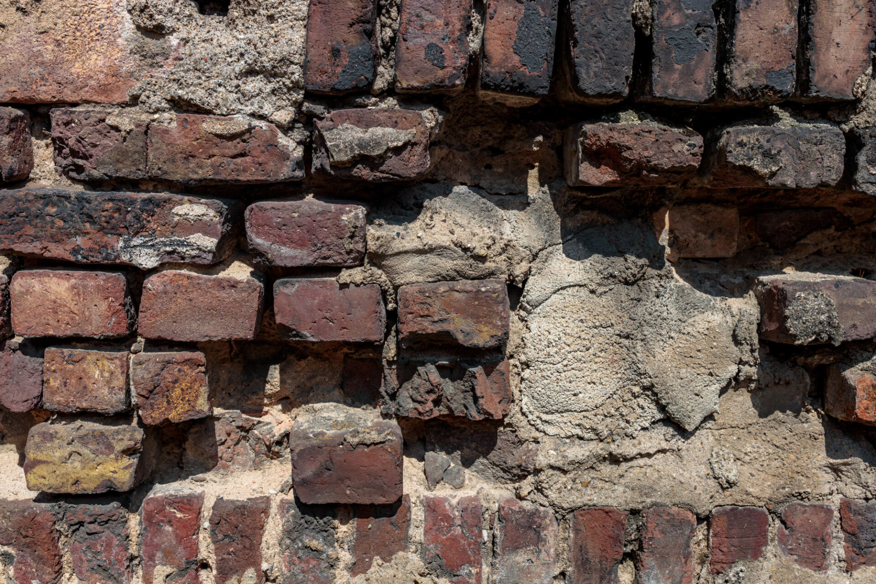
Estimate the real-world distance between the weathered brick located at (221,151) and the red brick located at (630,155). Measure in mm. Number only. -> 348
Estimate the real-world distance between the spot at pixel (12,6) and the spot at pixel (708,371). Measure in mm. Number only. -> 700
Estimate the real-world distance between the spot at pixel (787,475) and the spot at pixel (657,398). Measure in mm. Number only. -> 150
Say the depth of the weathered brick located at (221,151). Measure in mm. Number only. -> 631
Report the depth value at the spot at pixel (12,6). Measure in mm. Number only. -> 630
